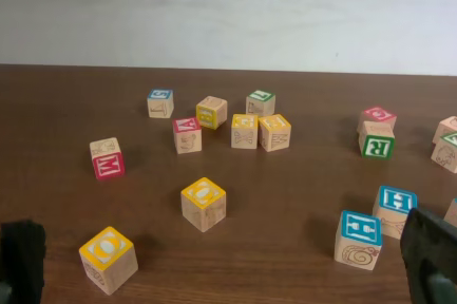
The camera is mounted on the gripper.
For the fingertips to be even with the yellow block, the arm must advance 108 millimeters.
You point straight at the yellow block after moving 76 millimeters left and 134 millimeters down.
